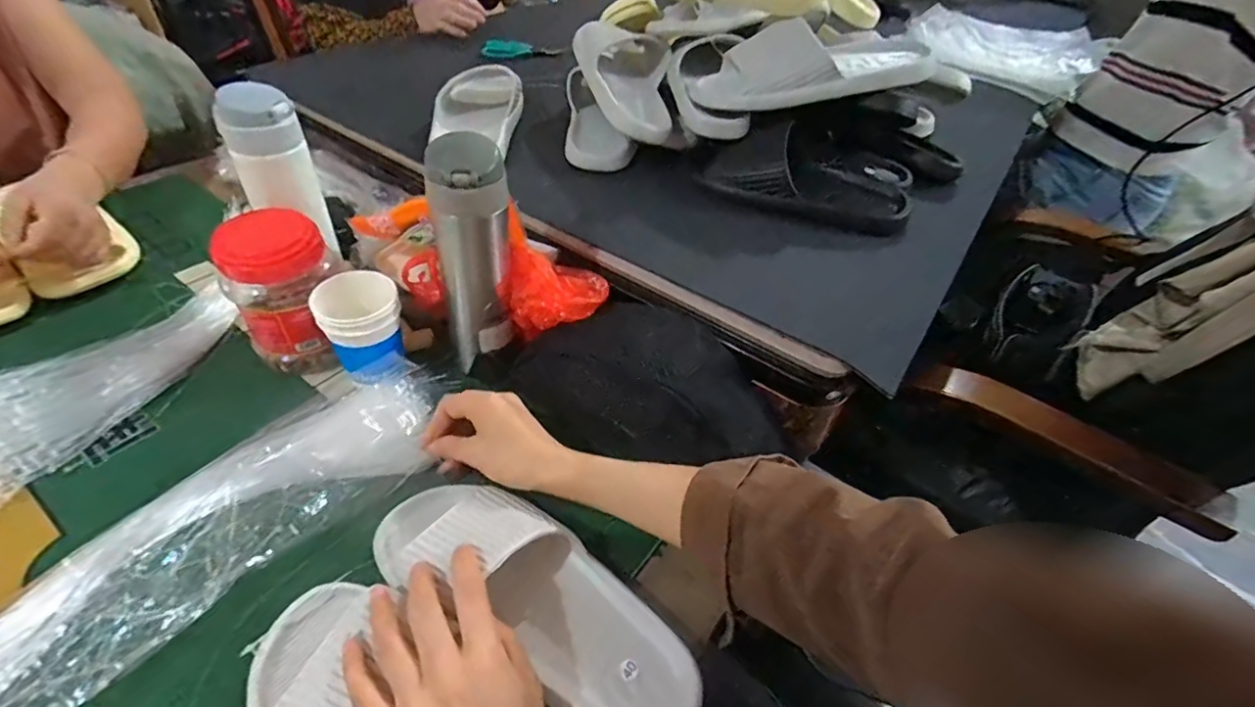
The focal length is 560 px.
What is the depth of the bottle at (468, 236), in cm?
50.3
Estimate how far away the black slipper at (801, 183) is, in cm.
64.4
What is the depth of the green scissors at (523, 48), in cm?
97.2
